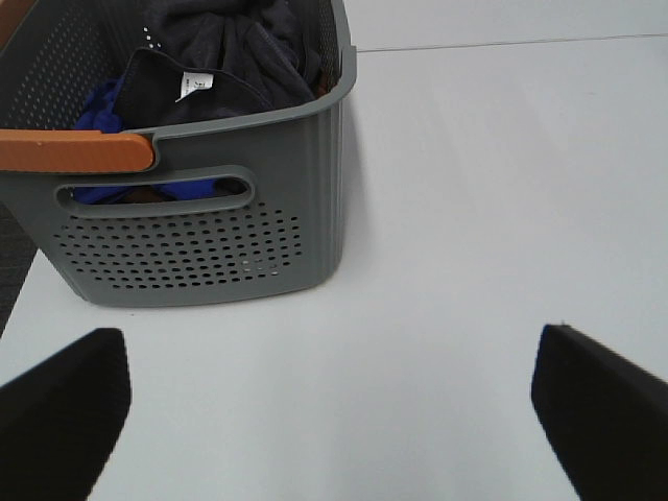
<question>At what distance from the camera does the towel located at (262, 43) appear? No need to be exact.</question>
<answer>approximately 20 inches</answer>
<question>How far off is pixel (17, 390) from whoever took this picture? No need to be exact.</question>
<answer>approximately 3 inches</answer>
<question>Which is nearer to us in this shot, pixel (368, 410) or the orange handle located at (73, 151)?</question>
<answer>the orange handle located at (73, 151)</answer>
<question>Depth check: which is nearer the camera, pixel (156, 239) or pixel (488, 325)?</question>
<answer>pixel (156, 239)</answer>
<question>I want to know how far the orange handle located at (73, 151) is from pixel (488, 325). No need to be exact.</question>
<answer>approximately 13 inches</answer>
